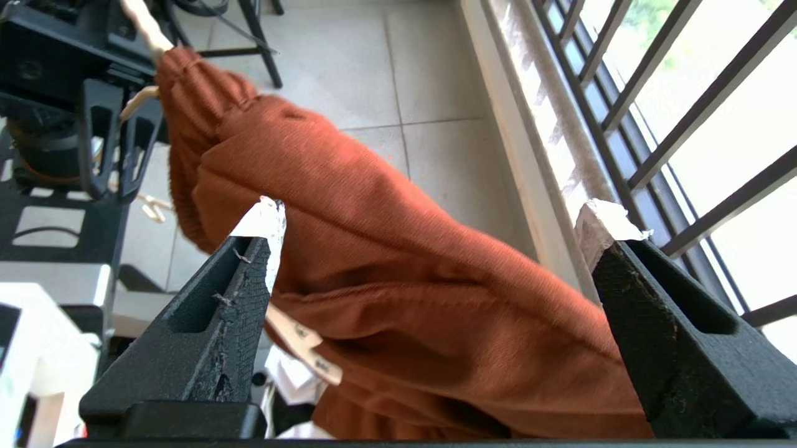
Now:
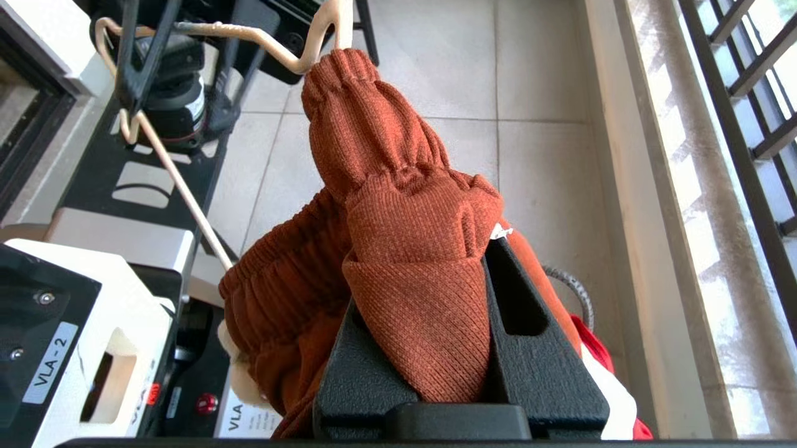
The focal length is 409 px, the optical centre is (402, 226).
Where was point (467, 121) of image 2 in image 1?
[374, 129]
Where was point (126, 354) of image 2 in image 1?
[53, 393]
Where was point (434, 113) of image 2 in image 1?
[342, 125]
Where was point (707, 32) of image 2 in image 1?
[557, 31]
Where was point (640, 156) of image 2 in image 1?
[524, 140]
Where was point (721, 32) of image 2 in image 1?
[566, 29]
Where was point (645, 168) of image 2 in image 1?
[529, 150]
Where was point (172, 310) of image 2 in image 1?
[98, 344]
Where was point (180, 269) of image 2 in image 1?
[101, 303]
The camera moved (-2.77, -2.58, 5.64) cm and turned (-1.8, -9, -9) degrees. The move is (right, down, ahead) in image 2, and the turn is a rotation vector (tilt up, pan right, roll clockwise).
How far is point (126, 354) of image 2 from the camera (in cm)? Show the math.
In image 1: (53, 393)
Lens distortion: small
Corrected for the turn = (53, 393) rotated by (1.8, 9, 9) degrees = (137, 316)
Parallax in y = 316 - 354 = -38 px
Pixels from centre = 316 - 226 = 90 px
Depth = (focal length × move down - pixels from centre × move ahead) / parallax = (409 × (-2.58) - 90 × 5.64) / (-38) = (-1055.22 - 507.6) / (-38) = -1562.82 / (-38) = 41.1 cm
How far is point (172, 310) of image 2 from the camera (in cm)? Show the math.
In image 1: (98, 344)
Lens distortion: small
Corrected for the turn = (98, 344) rotated by (1.8, 9, 9) degrees = (178, 280)
Parallax in y = 280 - 310 = -30 px
Pixels from centre = 280 - 226 = 54 px
Depth = (focal length × move down - pixels from centre × move ahead) / parallax = (409 × (-2.58) - 54 × 5.64) / (-30) = (-1055.22 - 304.56) / (-30) = -1359.78 / (-30) = 45.3 cm
